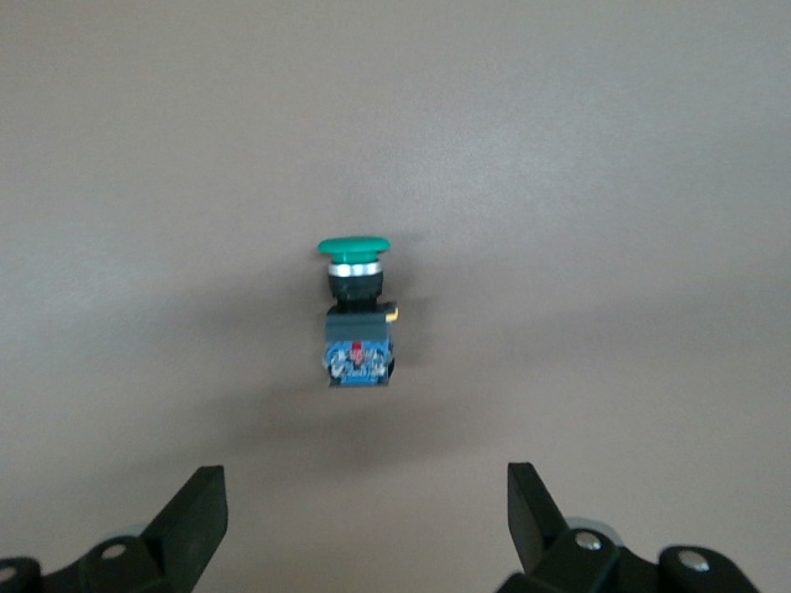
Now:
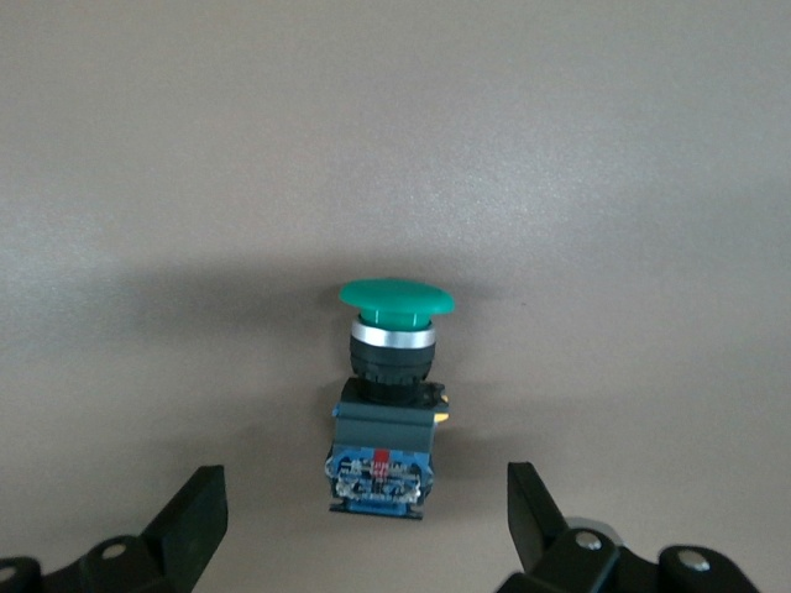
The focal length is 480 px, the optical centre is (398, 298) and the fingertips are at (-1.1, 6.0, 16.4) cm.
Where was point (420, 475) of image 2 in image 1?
[383, 355]
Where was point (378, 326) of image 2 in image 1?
[345, 263]
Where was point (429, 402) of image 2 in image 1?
[384, 308]
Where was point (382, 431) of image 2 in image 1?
[355, 330]
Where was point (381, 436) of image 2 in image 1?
[355, 333]
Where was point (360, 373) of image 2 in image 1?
[336, 297]
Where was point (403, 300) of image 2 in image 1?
[359, 245]
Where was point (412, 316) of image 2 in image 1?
[365, 254]
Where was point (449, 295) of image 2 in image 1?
[387, 240]
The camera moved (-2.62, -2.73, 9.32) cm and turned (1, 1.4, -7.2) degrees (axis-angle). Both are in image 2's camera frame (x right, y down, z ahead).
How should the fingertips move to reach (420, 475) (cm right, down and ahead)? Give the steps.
Same point in image 1: (383, 355)
Lens distortion: small
Without the rotation = (383, 355) rotated by (-1, -1.4, 7.2) degrees = (364, 360)
Parallax in y = 360 - 475 = -115 px
Pixels from centre = 360 - 298 = 62 px
Depth = (focal length * move down - pixels from centre * move ahead) / parallax = (480 * (-2.73) - 62 * 9.32) / (-115) = (-1310.4 - 577.84) / (-115) = -1888.24 / (-115) = 16.4 cm
Right of the camera = (x - centre x) * depth / focal length = (420 - 398) * 16.4 / 480 = 0.8 cm
Down from the camera = (y - centre y) * depth / focal length = (475 - 298) * 16.4 / 480 = 6.0 cm
From the fingertips = (right, down, depth) - fingertips = (0.8, 6.0, 16.4) - (-1.1, 6.0, 16.4) = (1.9, 0.0, 0.0) cm
Is that point where the fingertips would close? yes
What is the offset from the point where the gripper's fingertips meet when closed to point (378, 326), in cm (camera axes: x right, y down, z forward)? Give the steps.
Same point in image 1: (345, 263)
Lens distortion: small
Without the rotation = (345, 263) rotated by (-1, -1.4, 7.2) degrees = (337, 264)
Parallax in y = 264 - 326 = -62 px
Pixels from centre = 264 - 298 = -34 px
Depth = (focal length * move down - pixels from centre * move ahead) / parallax = (480 * (-2.73) - (-34) * 9.32) / (-62) = (-1310.4 - (-316.88)) / (-62) = -993.52 / (-62) = 16.0 cm
Right of the camera = (x - centre x) * depth / focal length = (378 - 398) * 16.0 / 480 = -0.7 cm
Down from the camera = (y - centre y) * depth / focal length = (326 - 298) * 16.0 / 480 = 0.9 cm
From the fingertips = (right, down, depth) - fingertips = (-0.7, 0.9, 16.0) - (-1.1, 6.0, 16.4) = (0.4, -5.1, -0.4) cm
Is that point where the fingertips would close? no
